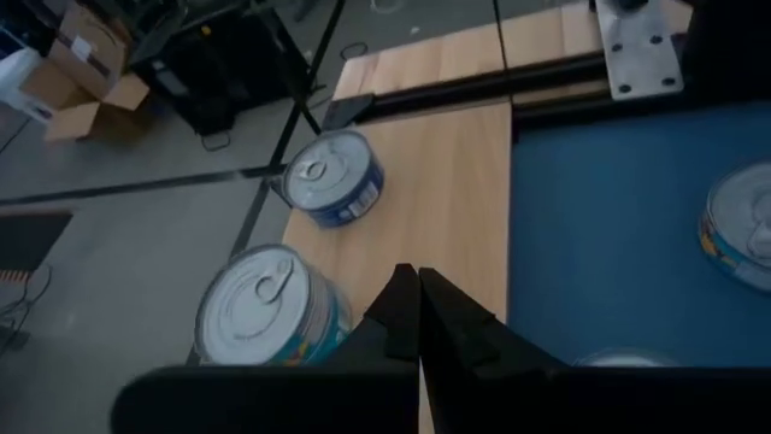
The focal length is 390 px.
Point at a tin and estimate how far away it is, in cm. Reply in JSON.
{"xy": [274, 311], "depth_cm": 23.0}
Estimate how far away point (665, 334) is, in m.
0.238
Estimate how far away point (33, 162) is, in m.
3.018
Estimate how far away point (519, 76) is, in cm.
37.0
